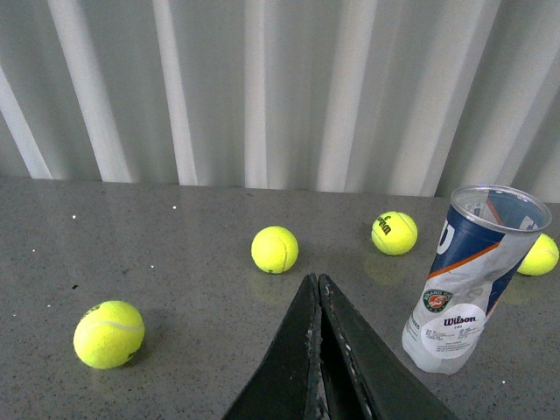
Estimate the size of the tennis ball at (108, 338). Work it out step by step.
Actual size ≈ 6.6 cm
Endpoints: (108, 301), (108, 367)
Size in the image = 367 - 301 = 66 px
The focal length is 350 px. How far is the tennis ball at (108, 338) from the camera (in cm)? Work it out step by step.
Distance from the camera = focal length * actual size / size in the image = 350 * 6.6 / 66 = 35.0 cm
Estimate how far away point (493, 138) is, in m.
0.65
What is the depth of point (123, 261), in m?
0.51
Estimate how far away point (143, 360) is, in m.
0.38
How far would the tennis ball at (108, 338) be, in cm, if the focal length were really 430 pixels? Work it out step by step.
Distance from the camera = focal length * actual size / size in the image = 430 * 6.6 / 66 = 43.0 cm
